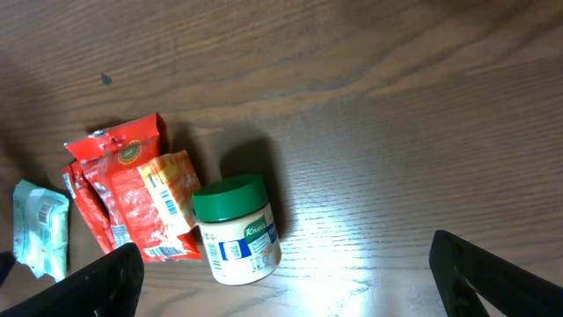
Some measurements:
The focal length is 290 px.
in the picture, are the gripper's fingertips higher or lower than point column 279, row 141 The gripper's fingertips are lower in the picture.
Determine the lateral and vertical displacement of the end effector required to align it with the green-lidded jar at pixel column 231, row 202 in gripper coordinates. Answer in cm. Move the gripper 3.9 cm left and 5.8 cm down.
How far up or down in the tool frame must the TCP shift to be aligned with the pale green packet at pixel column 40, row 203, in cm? You'd move 13.0 cm down.
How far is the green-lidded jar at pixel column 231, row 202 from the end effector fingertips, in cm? Close to 14.2 cm.
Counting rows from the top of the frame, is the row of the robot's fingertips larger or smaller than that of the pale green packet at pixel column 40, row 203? The row number is larger for the robot's fingertips.
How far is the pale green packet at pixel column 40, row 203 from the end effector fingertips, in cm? Close to 40.0 cm.
